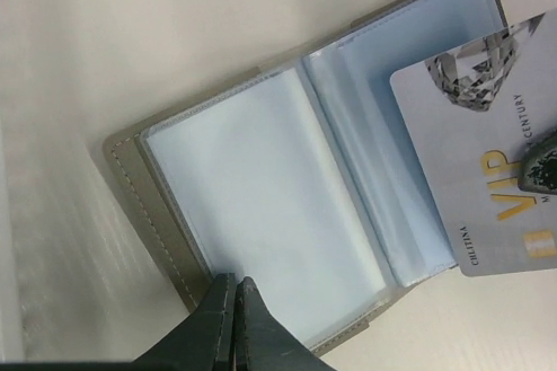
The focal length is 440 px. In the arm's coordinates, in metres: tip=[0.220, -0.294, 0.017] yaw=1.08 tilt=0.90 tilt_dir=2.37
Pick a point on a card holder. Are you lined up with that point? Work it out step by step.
Card holder: pixel (283, 180)
Spot straight below the gripper: (226, 285)
Error right in the picture ≈ 0.019 m
Error up in the picture ≈ 0.036 m
Picture right, in the arm's axes = (cos(yaw), sin(yaw)) = (cos(1.08), sin(1.08)) = (0.471, 0.882)
Picture up, in the arm's axes = (-sin(yaw), cos(yaw)) = (-0.882, 0.471)
Move = error right × picture right + error up × picture up = 0.019 × (0.471, 0.882) + 0.036 × (-0.882, 0.471) = (-0.023, 0.034) m
New position = tip + move = (0.220, -0.294) + (-0.023, 0.034) = (0.197, -0.260) m
Length of the move = √((-0.023)² + 0.034²) = 0.041 m
Lined up (within 0.02 m)? 0.041 ≥ 0.02, so no
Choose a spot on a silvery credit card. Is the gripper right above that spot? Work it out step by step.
Silvery credit card: pixel (491, 96)
Spot straight below the gripper: (226, 285)
Error right in the picture ≈ 0.067 m
Error up in the picture ≈ 0.060 m
Picture right, in the arm's axes = (cos(yaw), sin(yaw)) = (cos(1.08), sin(1.08)) = (0.471, 0.882)
Picture up, in the arm's axes = (-sin(yaw), cos(yaw)) = (-0.882, 0.471)
Move = error right × picture right + error up × picture up = 0.067 × (0.471, 0.882) + 0.060 × (-0.882, 0.471) = (-0.021, 0.087) m
New position = tip + move = (0.220, -0.294) + (-0.021, 0.087) = (0.199, -0.207) m
Length of the move = √((-0.021)² + 0.087²) = 0.089 m
Lined up (within 0.02 m)? 0.089 ≥ 0.02, so no
